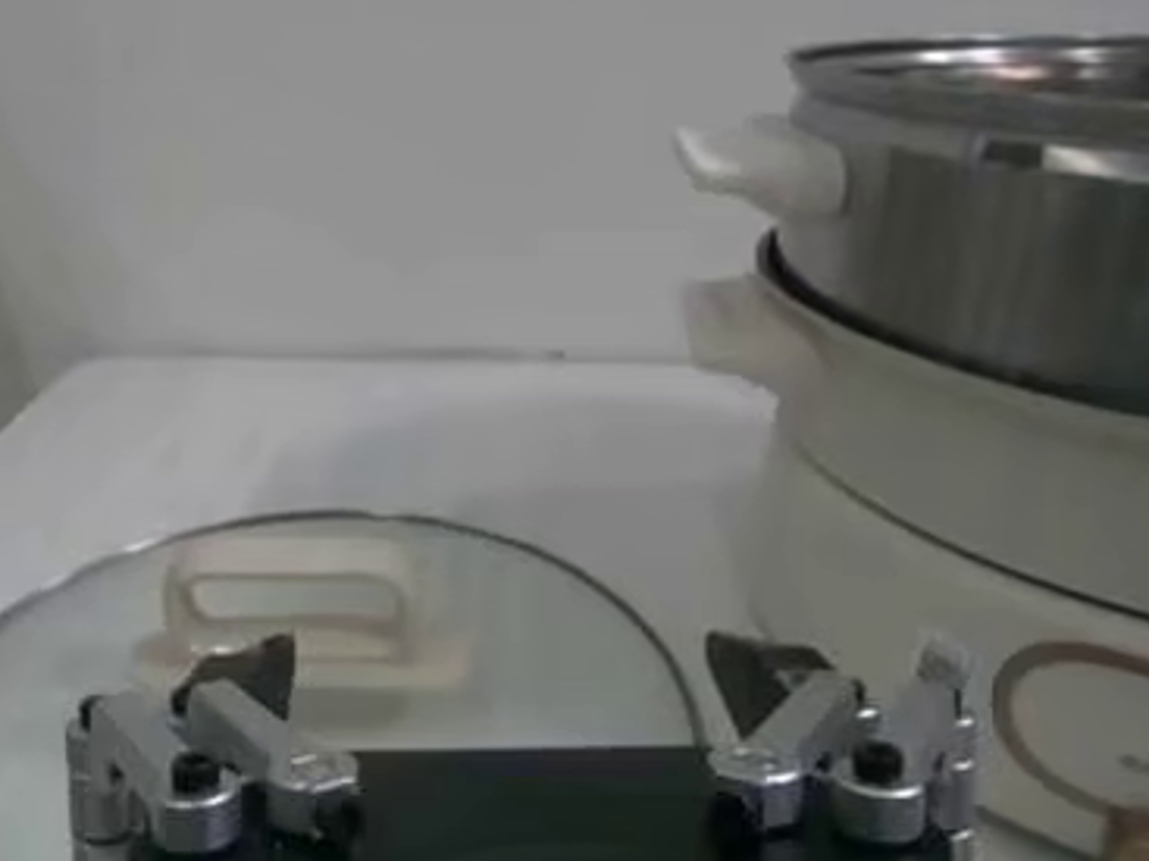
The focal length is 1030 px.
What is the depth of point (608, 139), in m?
0.65
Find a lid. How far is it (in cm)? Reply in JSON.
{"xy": [430, 677], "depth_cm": 34.8}
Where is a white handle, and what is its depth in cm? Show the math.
Position in the image: (765, 161)
Opposite edges: (684, 167), (843, 167)
Size in pixels = 843 - 684 = 159 px
Physical size ≈ 4.8 cm
Depth = focal length * physical size / size in pixels = 1030 * 4.8 / 159 = 31.1 cm
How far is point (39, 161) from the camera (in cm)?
68.2
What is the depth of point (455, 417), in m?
0.62
